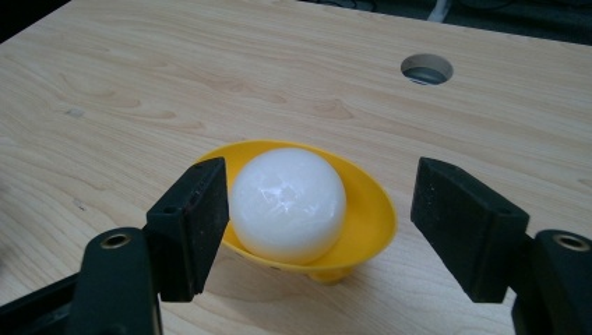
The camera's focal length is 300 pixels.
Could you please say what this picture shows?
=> It shows a shiny white ball resting in a yellow bowl on a light wooden table, with black gripper fingers on either side.
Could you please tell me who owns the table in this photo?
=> I'm sorry, but the photo can't show who owns the table.
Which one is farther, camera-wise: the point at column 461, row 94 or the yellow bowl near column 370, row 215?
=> The point at column 461, row 94.
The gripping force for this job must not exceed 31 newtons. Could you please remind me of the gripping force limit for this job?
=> The limit is 31 newtons.
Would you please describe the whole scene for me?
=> A glossy white ball sits in a yellow bowl on a table with a light wood-grain surface. Black gripper fingers reach in from the left and right, and there is a round hole in the tabletop further back. The area beyond the table is dark.
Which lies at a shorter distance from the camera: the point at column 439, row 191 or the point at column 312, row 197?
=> The point at column 439, row 191.
